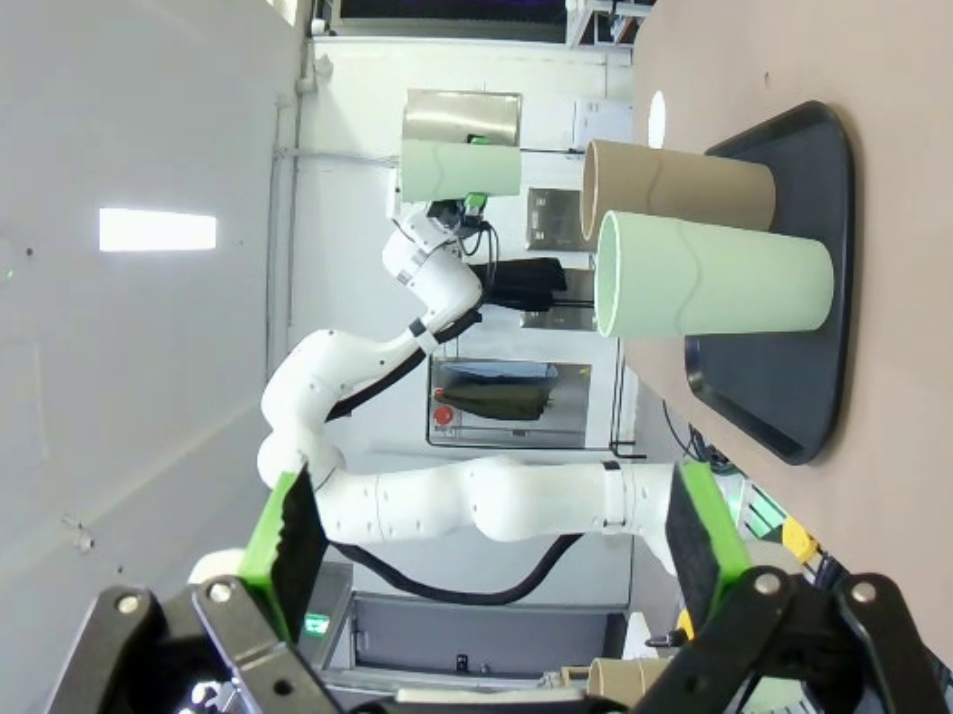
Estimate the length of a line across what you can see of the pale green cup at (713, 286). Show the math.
True size ≈ 7.3 cm
Edge pixels: (713, 225), (713, 334)
Size in the image = 334 − 225 = 109 px
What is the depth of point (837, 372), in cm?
38.5
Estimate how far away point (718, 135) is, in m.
0.668
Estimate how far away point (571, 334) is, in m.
4.209
